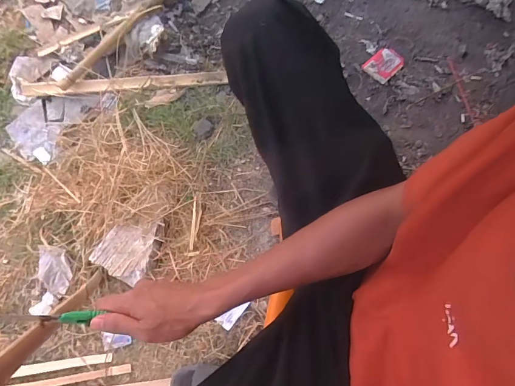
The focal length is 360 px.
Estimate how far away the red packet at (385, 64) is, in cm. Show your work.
Edges: (370, 76), (397, 52)
Real size ≈ 9.6 cm
Size in pixels = √((397 − 370)² + (76 − 52)²) = 36 px
Depth = focal length × real size ÷ size in pixels = 360 × 9.6 ÷ 36 = 96.0 cm
